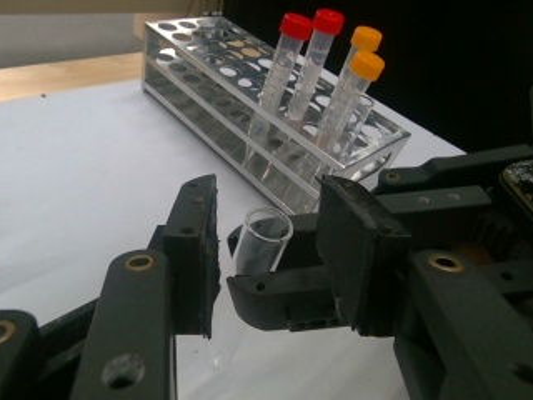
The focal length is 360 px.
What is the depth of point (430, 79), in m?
0.926
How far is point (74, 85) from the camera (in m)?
0.408
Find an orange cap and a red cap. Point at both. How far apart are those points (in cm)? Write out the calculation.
Orange cap: pixel (367, 64), depth ~ 23.3 cm
Red cap: pixel (297, 25), depth ~ 24.0 cm
Offset across the image ~ 5.2 cm
Depth offset = 24.0 - 23.3 = 0.7 cm
Straight-line distance = sqrt(offset across the image**2 + depth offset**2) = sqrt(5.2**2 + 0.7**2) = 5.2 cm
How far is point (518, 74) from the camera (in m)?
0.769
